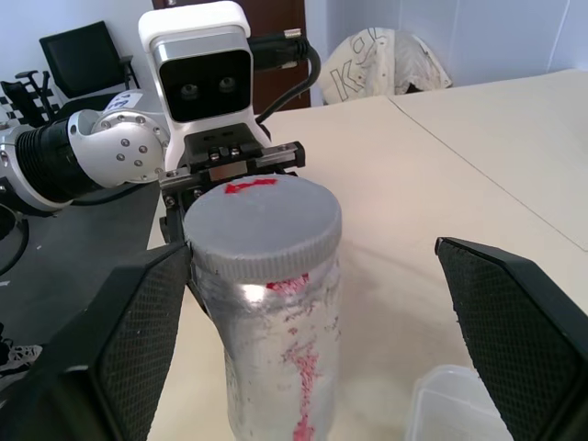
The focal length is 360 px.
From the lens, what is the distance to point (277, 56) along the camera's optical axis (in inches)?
7.10

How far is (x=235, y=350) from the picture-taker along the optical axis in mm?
110

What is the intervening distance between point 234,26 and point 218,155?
0.189 feet

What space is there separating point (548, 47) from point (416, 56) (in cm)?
40.3

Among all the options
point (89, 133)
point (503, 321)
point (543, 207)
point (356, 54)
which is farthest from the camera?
point (356, 54)

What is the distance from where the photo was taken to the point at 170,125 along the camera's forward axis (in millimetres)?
188

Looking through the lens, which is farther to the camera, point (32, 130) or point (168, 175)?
point (32, 130)

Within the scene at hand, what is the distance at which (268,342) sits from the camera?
0.104 meters

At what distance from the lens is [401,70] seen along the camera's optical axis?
1145mm

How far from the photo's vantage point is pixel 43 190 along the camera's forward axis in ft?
0.843

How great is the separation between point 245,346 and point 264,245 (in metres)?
0.033

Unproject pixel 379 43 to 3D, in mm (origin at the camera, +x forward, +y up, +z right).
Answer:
(1214, 596, 306)

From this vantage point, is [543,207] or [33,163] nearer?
[33,163]

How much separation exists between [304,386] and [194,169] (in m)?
0.110

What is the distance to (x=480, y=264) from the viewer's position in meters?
0.082

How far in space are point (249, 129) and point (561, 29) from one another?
0.891m

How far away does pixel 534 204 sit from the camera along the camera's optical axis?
14.95 inches

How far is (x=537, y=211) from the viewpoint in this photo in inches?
14.57

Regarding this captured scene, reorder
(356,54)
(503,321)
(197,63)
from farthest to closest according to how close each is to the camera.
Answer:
(356,54) → (197,63) → (503,321)

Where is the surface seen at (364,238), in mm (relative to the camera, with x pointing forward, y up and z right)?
(360, -18, 74)

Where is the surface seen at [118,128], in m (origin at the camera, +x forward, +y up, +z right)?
(0.241, 0.062, -0.113)

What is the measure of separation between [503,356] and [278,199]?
7.1 centimetres

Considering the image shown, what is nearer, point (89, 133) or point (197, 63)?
point (197, 63)
